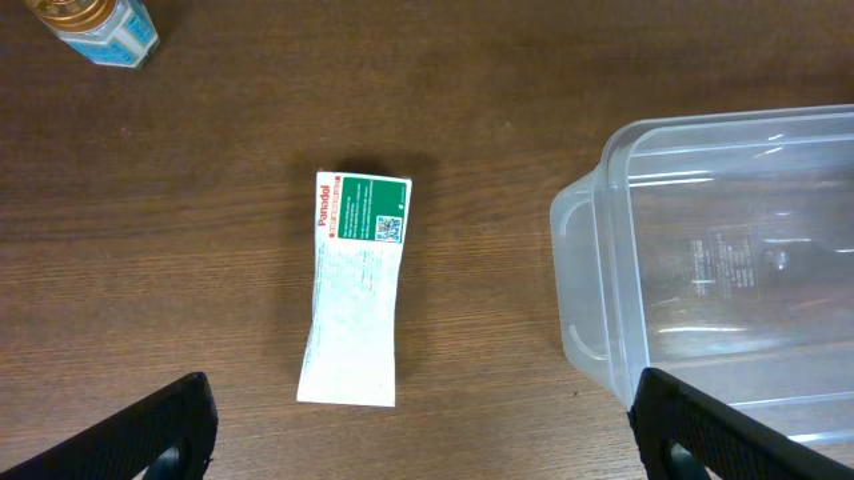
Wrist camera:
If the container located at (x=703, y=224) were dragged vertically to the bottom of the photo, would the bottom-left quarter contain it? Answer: no
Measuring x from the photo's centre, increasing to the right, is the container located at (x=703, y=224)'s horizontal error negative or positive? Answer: positive
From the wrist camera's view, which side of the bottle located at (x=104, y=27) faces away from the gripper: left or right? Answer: left
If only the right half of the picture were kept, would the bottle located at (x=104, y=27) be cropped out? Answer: yes
